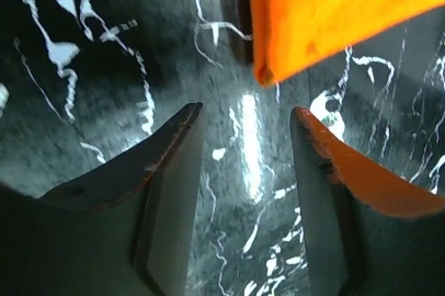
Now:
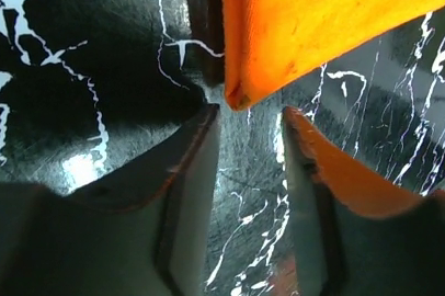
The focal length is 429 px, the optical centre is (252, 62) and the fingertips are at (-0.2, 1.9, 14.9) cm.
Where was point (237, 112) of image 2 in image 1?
[266, 90]
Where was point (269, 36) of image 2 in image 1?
[288, 19]
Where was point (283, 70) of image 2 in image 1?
[304, 50]
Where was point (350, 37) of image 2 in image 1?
[368, 22]
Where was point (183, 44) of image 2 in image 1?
[216, 26]
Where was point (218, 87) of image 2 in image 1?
[249, 65]
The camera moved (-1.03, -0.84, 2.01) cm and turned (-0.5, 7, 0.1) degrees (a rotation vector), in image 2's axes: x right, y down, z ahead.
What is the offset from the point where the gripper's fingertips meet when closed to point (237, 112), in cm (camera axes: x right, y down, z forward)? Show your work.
Match in image 1: (266, 90)
Lens distortion: small
Corrected for the turn = (266, 90) rotated by (0.5, -7, -0.1) degrees = (214, 86)
Disparity in y = 86 - 112 = -26 px
Pixels from centre = 86 - 62 = 24 px
Depth = (focal length * move down - pixels from centre * move ahead) / disparity = (429 * (-0.84) - 24 * 2.01) / (-26) = (-360.36 - 48.24) / (-26) = -408.6 / (-26) = 15.7 cm
Right of the camera = (x - centre x) * depth / focal length = (237 - 252) * 15.7 / 429 = -0.5 cm
Down from the camera = (y - centre y) * depth / focal length = (112 - 62) * 15.7 / 429 = 1.8 cm
Offset = (right, down, depth) - fingertips = (-0.5, 1.8, 15.7) - (-0.2, 1.9, 14.9) = (-0.3, -0.1, 0.8) cm
Between the fingers? maybe
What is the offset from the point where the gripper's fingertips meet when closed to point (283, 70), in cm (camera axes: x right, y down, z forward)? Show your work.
Match in image 1: (304, 50)
Lens distortion: small
Corrected for the turn = (304, 50) rotated by (0.5, -7, -0.1) degrees = (251, 46)
Disparity in x = 251 - 283 = -32 px
Pixels from centre = 251 - 252 = -1 px
Depth = (focal length * move right - pixels from centre * move ahead) / disparity = (429 * (-1.03) - (-1) * 2.01) / (-32) = (-441.87 - (-2.01)) / (-32) = -439.86 / (-32) = 13.7 cm
Right of the camera = (x - centre x) * depth / focal length = (283 - 252) * 13.7 / 429 = 1.0 cm
Down from the camera = (y - centre y) * depth / focal length = (70 - 62) * 13.7 / 429 = 0.3 cm
Offset = (right, down, depth) - fingertips = (1.0, 0.3, 13.7) - (-0.2, 1.9, 14.9) = (1.2, -1.6, -1.2) cm
Between the fingers? no
